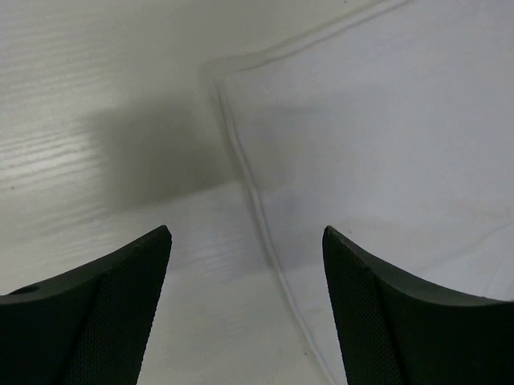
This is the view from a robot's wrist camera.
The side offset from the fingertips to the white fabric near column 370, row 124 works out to 7.6 centimeters right.
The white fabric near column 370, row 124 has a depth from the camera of 19.6 centimeters.
